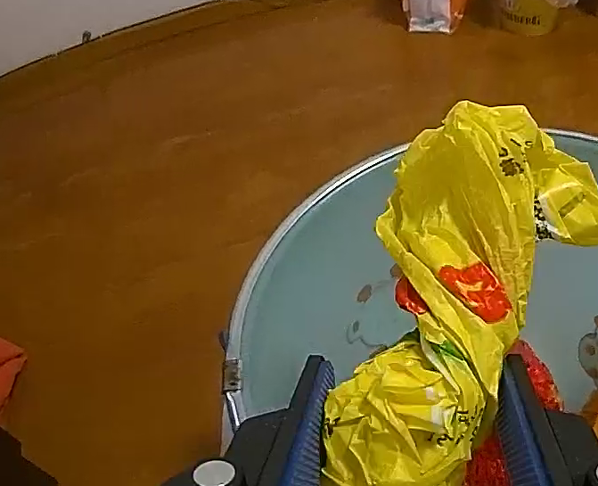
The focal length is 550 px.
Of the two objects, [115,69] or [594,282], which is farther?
[115,69]

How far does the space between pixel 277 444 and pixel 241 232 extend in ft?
3.446

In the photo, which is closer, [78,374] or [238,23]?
[78,374]

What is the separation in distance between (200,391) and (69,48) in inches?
56.90

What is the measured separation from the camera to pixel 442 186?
121mm

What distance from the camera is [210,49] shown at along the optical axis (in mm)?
1687

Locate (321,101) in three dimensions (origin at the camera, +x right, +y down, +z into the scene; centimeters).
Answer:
(5.1, -36.2, 138.4)

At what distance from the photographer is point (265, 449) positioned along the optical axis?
88 mm

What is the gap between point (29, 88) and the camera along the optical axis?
1787mm

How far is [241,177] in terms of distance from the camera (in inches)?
48.80

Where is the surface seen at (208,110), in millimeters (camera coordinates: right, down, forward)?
(-253, -353, 1450)

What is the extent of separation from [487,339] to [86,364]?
0.999m

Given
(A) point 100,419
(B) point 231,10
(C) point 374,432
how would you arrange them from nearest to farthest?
(C) point 374,432 < (A) point 100,419 < (B) point 231,10

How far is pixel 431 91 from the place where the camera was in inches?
52.54

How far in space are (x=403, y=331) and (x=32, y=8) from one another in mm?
1893

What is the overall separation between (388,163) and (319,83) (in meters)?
1.253

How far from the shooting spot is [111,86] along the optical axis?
1650mm

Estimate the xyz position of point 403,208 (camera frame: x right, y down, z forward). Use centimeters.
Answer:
(2.4, -0.8, 12.7)

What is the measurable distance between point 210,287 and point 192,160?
15.64 inches

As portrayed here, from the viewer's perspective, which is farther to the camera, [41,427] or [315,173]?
[315,173]

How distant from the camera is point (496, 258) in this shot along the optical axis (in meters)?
0.113

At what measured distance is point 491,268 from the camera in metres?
0.113

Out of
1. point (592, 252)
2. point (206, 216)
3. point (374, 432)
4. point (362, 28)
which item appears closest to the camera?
point (374, 432)
